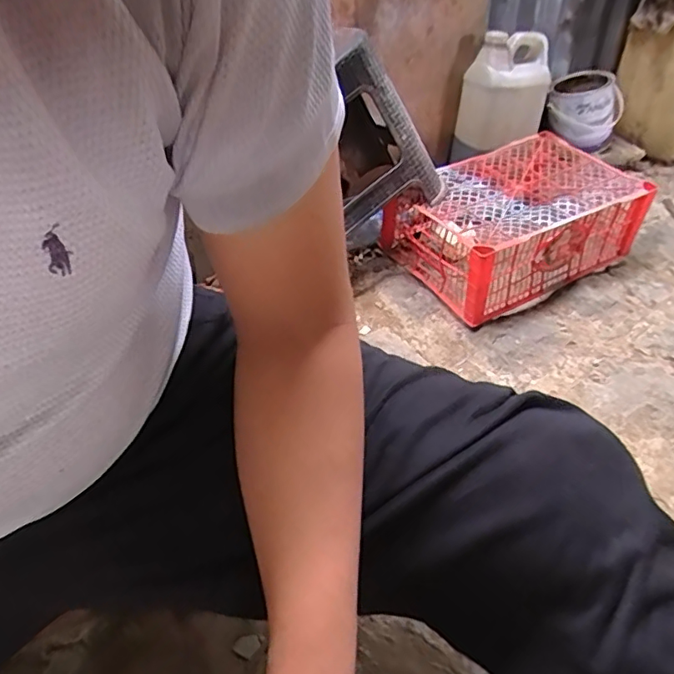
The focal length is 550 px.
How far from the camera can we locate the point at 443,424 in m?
0.427

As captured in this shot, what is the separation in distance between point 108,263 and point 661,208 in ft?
3.705

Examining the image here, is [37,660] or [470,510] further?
[37,660]

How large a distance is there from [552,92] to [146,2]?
3.818 feet

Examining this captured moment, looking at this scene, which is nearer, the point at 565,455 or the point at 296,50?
the point at 296,50

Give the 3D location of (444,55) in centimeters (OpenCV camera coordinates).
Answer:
(21.0, -55.1, 106.9)

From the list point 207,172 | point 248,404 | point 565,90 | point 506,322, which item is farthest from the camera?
point 565,90

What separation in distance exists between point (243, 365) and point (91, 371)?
10.4 centimetres

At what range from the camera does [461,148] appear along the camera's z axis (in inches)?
46.32

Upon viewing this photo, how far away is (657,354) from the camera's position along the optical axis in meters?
0.847

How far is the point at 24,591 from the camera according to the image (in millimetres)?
392

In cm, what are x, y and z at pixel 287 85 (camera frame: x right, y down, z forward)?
(-2.3, -11.9, 25.8)

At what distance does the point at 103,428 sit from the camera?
1.146 feet

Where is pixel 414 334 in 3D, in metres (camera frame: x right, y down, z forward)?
(0.130, -0.005, 0.923)

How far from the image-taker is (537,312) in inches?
36.75

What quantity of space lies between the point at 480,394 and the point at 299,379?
0.173 metres

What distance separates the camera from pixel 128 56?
0.202 metres

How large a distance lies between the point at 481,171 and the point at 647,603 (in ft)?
2.539

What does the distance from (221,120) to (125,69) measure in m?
0.054

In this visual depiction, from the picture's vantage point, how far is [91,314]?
277 mm

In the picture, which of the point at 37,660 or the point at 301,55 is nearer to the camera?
the point at 301,55

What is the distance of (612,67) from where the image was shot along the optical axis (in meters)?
1.202

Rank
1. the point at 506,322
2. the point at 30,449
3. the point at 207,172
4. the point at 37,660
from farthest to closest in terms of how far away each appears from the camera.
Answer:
the point at 506,322
the point at 37,660
the point at 30,449
the point at 207,172
